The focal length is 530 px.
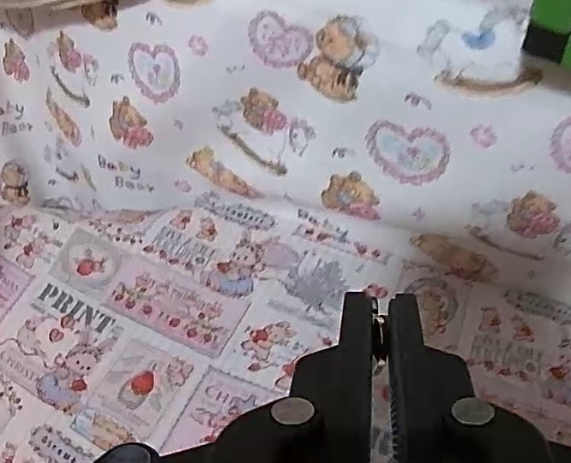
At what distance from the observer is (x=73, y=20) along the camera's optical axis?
26.1 cm

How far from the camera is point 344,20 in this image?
194 millimetres

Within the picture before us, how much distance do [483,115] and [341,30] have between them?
0.216ft

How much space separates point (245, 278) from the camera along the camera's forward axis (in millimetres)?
270

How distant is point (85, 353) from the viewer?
0.794ft

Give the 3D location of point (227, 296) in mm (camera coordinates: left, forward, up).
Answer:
(29, 262, -33)

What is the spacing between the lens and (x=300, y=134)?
0.796 feet

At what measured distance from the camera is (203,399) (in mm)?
222

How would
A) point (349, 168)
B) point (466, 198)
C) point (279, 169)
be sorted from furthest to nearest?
1. point (279, 169)
2. point (349, 168)
3. point (466, 198)

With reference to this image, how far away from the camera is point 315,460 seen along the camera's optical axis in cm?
7.7

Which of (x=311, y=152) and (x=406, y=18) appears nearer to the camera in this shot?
(x=406, y=18)

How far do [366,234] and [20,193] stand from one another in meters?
0.279

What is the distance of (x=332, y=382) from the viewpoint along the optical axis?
90mm

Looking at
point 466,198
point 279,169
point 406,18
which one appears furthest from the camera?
point 279,169

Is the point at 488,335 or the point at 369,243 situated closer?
the point at 488,335

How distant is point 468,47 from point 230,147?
13.5cm

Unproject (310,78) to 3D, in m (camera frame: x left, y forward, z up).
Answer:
(-0.010, 0.218, 0.065)

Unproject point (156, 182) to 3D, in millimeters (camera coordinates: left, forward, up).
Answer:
(80, 316, 28)

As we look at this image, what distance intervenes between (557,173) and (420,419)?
0.498ft

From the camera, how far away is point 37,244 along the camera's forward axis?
292 mm

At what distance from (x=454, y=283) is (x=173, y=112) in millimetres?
169

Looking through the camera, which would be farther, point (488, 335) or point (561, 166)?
point (488, 335)

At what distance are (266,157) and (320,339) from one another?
94 millimetres
